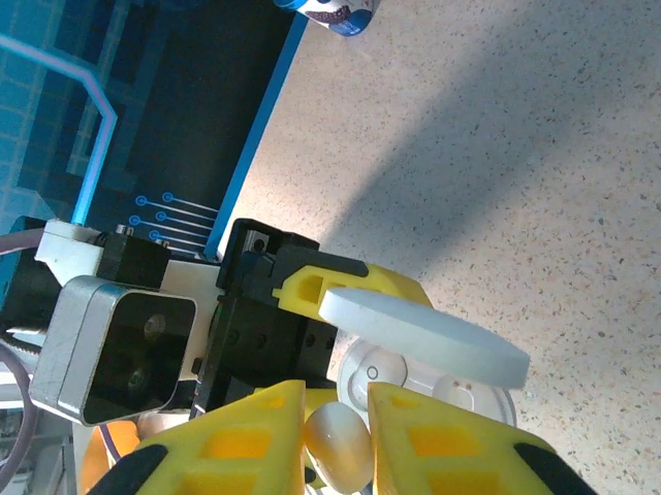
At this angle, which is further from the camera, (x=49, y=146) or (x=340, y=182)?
(x=49, y=146)

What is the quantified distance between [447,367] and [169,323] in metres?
0.095

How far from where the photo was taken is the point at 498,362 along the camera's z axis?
0.098 meters

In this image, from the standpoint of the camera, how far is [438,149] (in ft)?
1.259

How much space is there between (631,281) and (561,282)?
4.1cm

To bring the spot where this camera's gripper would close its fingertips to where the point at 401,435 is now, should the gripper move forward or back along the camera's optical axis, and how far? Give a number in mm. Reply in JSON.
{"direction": "back", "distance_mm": 27}

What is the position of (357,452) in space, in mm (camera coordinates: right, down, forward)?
(6, 46, 91)

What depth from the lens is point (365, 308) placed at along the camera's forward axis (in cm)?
10.7

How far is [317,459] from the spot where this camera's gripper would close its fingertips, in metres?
0.014

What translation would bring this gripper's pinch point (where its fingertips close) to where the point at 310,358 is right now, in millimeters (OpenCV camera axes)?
(-12, 16, 98)

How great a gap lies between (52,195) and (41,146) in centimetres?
7.3

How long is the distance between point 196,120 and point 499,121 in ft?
1.681

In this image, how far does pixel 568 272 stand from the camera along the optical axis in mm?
276

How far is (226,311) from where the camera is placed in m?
0.171

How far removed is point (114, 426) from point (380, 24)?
829 mm

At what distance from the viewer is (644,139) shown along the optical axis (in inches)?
10.14

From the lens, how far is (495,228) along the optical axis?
32.4 centimetres

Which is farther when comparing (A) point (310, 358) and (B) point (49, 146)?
(B) point (49, 146)

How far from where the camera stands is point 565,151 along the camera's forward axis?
0.965 ft

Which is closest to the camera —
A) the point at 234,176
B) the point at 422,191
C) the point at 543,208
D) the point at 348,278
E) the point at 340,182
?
the point at 348,278

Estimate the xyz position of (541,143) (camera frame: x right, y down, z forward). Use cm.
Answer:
(16.1, -8.3, 30.9)

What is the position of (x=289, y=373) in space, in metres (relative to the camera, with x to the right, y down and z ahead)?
(-0.020, 0.057, 0.187)

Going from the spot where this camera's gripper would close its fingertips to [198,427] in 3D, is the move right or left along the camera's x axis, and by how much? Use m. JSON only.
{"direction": "left", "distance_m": 0.024}

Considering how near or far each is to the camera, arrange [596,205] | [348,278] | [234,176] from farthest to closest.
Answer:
1. [234,176]
2. [596,205]
3. [348,278]

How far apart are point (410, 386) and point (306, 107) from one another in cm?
52.3

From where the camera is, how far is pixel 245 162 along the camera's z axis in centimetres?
72.0
